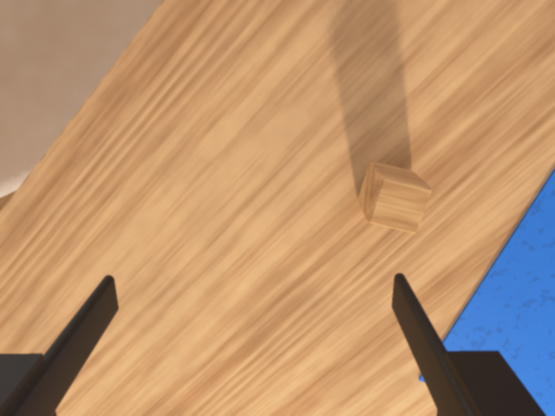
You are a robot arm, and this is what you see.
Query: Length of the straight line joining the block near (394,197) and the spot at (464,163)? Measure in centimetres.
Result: about 8.0 centimetres
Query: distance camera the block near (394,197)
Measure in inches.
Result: about 10.9 inches
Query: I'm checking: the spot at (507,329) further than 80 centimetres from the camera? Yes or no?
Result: no
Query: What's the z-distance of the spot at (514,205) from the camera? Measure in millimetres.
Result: about 329 millimetres
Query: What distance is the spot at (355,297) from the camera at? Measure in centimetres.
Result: about 35.9 centimetres
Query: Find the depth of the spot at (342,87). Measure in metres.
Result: about 0.305 metres
